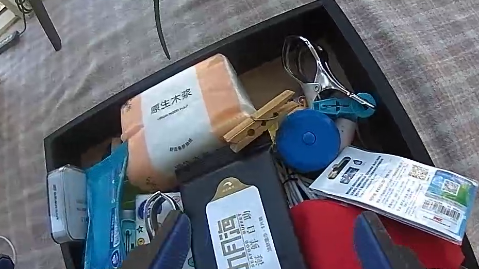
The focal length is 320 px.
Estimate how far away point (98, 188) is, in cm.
23.2
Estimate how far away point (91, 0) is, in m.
0.370
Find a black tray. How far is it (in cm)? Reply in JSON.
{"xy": [389, 99], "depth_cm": 21.8}
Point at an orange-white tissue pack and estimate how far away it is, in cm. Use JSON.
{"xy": [183, 110], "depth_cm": 22.8}
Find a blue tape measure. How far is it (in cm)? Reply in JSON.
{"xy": [307, 140], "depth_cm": 22.5}
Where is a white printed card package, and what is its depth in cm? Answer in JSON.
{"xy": [399, 189], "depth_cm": 18.2}
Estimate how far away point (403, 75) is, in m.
0.268
